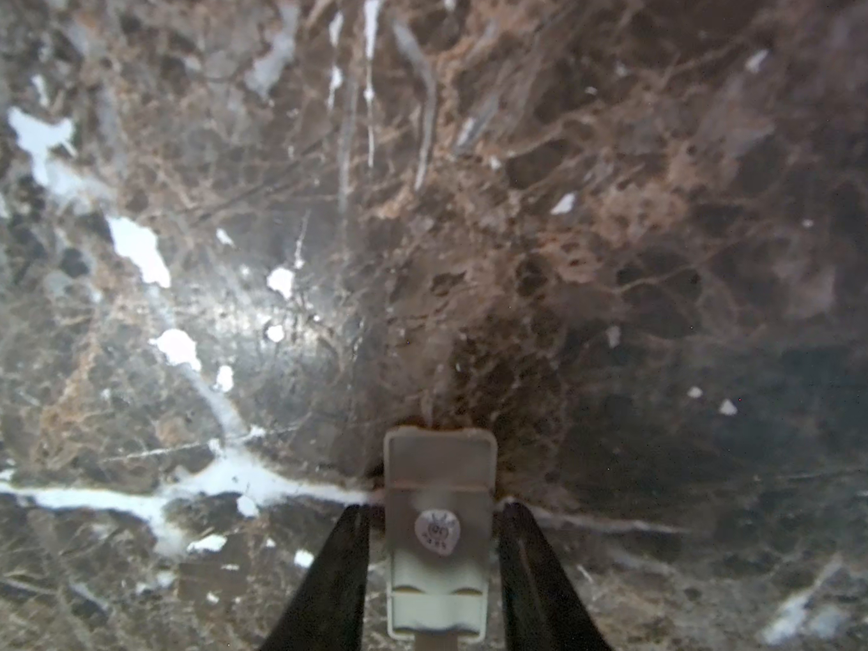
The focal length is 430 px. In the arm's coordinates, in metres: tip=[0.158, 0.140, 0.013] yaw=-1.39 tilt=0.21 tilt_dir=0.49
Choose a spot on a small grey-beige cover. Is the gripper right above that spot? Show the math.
Small grey-beige cover: at (437, 467)
Spot straight below the gripper: (426, 527)
Offset right in the image ≈ 0.003 m
Offset up in the image ≈ 0.015 m
Image right, in the arm's axes = (cos(yaw), sin(yaw)) = (cos(-1.39), sin(-1.39)) = (0.180, -0.984)
Image up, in the arm's axes = (-sin(yaw), cos(yaw)) = (0.984, 0.180)
Move = offset right * image right + offset up * image up = 0.003 * (0.180, -0.984) + 0.015 * (0.984, 0.180) = (0.015, 0.000) m
New position = tip + move = (0.158, 0.140) + (0.015, 0.000) = (0.173, 0.140) m
Distance to move = sqrt(0.015^2 + 0.000^2) = 0.015 m
Lined up (within 0.02 m)? 0.015 < 0.02, so yes
